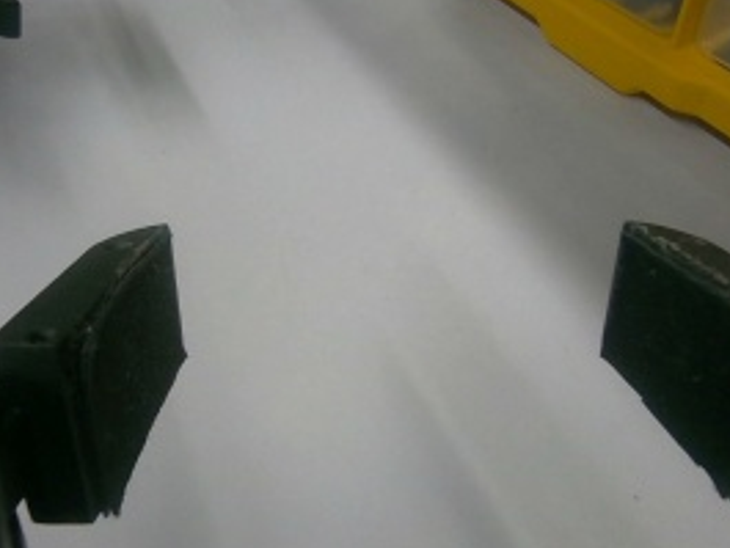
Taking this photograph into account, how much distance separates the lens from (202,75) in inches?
12.12

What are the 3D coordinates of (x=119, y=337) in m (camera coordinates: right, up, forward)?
(-0.033, -0.008, 0.079)

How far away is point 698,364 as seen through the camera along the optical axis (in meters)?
0.084

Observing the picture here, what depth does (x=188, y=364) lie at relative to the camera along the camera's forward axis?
0.689 feet

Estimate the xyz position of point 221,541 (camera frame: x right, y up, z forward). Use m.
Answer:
(-0.042, -0.078, 0.174)

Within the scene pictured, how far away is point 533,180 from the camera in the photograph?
235mm

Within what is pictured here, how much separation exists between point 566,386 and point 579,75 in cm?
14.8

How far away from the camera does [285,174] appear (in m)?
0.257

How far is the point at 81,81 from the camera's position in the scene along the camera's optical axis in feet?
1.056

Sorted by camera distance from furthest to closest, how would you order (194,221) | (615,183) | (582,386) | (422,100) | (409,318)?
1. (422,100)
2. (194,221)
3. (615,183)
4. (409,318)
5. (582,386)

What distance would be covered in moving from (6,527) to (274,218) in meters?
0.197

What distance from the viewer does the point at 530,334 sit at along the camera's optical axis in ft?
0.648

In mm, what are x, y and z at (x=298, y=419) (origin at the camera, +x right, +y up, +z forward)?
(-21, -47, 192)

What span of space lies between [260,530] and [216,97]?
0.208 metres

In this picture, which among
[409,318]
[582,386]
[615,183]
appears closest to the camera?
[582,386]

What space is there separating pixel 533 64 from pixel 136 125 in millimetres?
191

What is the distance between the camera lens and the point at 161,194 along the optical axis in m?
0.262

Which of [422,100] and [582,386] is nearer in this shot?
[582,386]

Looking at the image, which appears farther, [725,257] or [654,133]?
[654,133]

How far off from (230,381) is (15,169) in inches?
6.88

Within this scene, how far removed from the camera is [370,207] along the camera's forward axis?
239mm

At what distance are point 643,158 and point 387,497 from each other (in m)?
0.160
